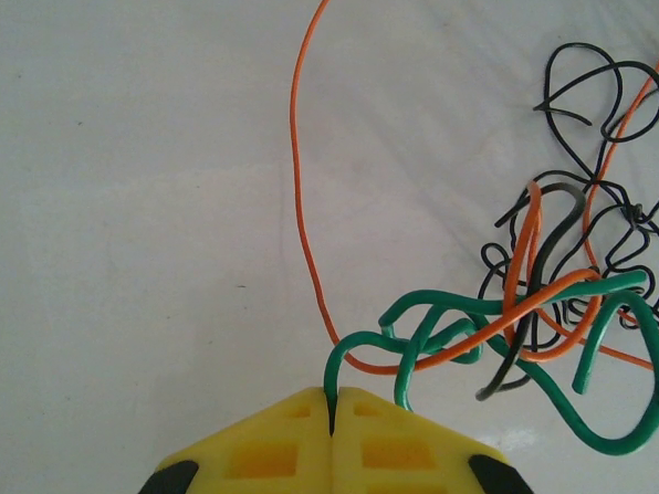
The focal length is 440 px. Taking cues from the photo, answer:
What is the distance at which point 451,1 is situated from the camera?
188mm

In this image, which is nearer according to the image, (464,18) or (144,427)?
(144,427)

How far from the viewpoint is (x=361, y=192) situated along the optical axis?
167mm

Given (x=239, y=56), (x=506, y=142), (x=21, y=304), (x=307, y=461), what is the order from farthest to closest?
1. (x=506, y=142)
2. (x=239, y=56)
3. (x=21, y=304)
4. (x=307, y=461)

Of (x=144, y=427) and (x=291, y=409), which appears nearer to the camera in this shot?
(x=291, y=409)

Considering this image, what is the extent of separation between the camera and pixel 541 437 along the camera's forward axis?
0.562ft

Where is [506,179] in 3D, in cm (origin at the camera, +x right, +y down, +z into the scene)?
(7.4, -2.8, 18.2)

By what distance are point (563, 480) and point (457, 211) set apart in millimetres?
115

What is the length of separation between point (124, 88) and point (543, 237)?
173 mm

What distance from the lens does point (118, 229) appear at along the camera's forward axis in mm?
147

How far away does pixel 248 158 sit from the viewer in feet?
0.524

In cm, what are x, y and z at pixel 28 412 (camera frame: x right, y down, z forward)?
(-9.5, 5.2, 13.4)

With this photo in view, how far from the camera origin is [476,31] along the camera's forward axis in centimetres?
18.8

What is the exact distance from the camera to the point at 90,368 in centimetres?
14.0

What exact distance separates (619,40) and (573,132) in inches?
2.22

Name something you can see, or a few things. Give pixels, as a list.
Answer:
- green wire [625, 441]

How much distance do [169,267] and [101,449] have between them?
0.062 meters

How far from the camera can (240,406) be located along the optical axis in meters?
0.148
